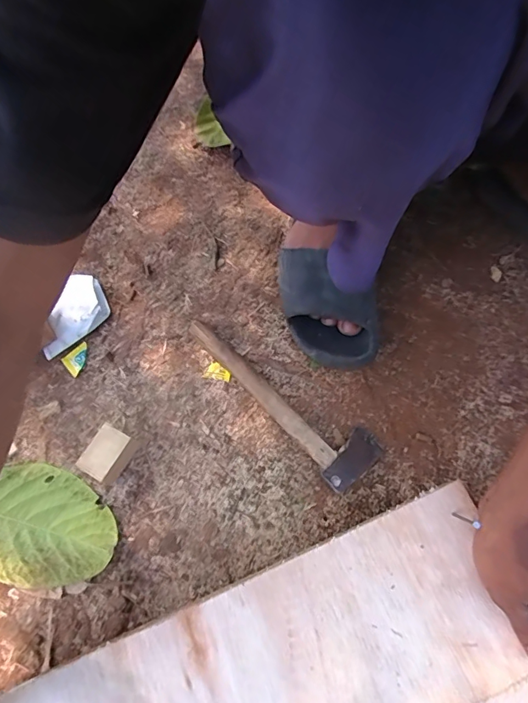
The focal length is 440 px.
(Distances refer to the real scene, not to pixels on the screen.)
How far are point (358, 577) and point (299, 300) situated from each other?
292mm

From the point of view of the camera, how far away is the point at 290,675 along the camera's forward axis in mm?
377

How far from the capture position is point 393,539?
409 millimetres

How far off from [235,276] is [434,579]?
15.82 inches

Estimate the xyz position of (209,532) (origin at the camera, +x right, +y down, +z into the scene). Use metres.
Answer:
(-0.059, 0.197, 0.479)

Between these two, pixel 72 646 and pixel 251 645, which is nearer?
pixel 251 645

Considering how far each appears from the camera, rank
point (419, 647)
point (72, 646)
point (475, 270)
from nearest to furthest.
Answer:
1. point (419, 647)
2. point (72, 646)
3. point (475, 270)

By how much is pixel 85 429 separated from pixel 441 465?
41.3cm

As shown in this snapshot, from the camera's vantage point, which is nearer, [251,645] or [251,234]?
[251,645]

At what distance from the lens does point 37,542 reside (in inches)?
18.60

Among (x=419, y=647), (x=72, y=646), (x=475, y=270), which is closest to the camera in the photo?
(x=419, y=647)

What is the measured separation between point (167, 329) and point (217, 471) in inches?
7.36

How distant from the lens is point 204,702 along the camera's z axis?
374 millimetres

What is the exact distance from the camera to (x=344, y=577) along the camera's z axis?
15.74 inches

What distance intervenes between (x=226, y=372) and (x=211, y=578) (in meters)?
0.23

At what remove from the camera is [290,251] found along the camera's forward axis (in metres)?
0.53

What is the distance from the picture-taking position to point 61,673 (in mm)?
388

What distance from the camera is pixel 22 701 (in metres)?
0.38

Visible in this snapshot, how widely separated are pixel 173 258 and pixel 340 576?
1.405 feet

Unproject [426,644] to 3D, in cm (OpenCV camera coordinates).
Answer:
(14.0, 25.3, 38.0)

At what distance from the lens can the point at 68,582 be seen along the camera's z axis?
18.44 inches

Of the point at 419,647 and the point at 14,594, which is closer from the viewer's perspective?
the point at 419,647

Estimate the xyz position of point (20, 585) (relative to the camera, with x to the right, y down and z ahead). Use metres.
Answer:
(-0.260, 0.250, 0.469)
